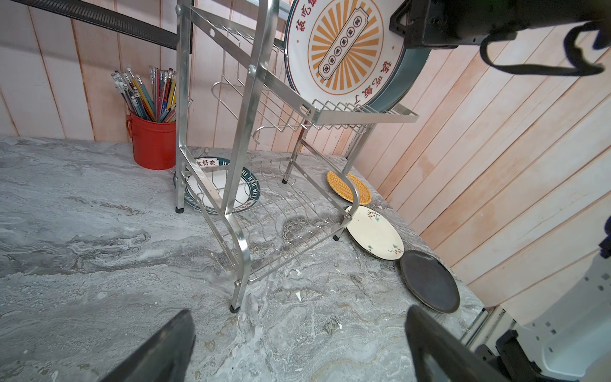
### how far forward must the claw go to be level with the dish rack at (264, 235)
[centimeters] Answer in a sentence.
For the fingertips to be even with the dish rack at (264, 235), the arm must advance 34.3cm.

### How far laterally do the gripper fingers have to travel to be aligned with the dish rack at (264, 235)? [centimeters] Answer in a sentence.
Measured left/right from the fingertips, the dish rack at (264, 235) sits 7.5cm to the left.

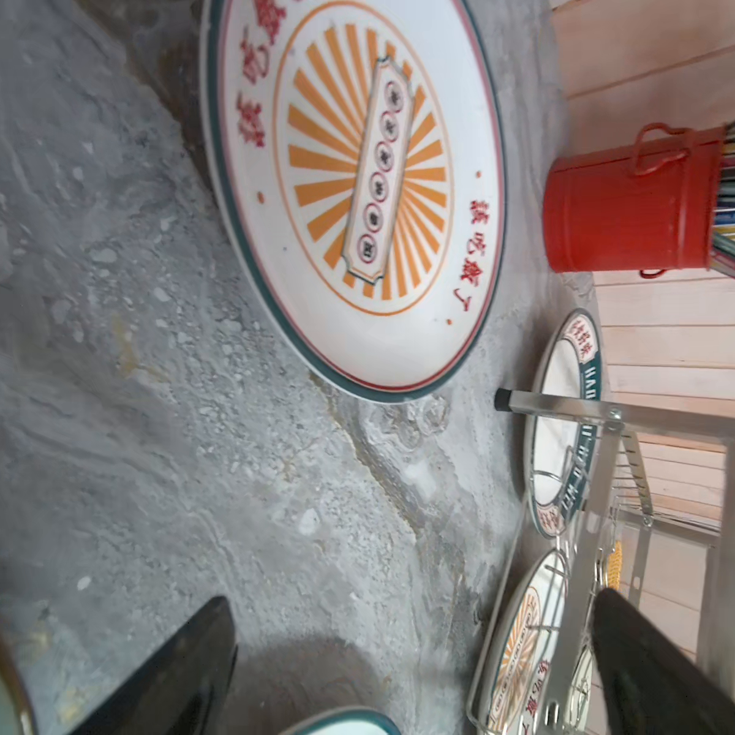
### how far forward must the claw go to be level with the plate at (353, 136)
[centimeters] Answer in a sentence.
For the fingertips to be even with the plate at (353, 136), the arm must advance 12.8cm.

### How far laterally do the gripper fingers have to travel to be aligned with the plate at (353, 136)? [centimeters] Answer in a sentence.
Measured left/right from the fingertips, the plate at (353, 136) sits 2.2cm to the left.

